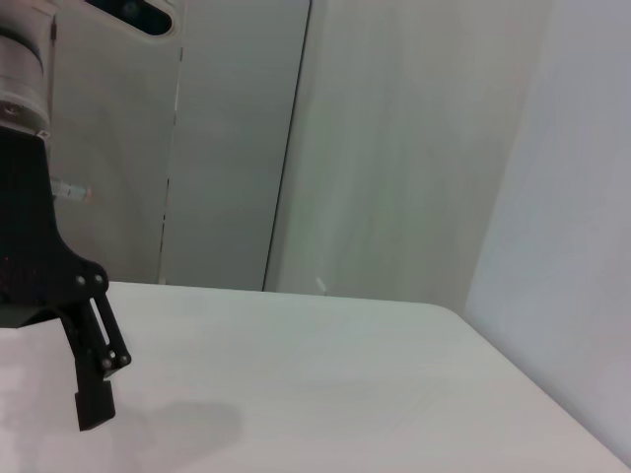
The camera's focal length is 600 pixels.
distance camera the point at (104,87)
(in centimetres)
133.1 centimetres

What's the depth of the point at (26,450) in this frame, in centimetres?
38.3 centimetres

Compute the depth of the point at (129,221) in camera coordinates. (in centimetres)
145.3 centimetres

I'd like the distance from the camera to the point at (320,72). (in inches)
53.3 inches

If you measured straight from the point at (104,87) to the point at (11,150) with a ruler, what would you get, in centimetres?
116.6 centimetres

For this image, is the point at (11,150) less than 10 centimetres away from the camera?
no

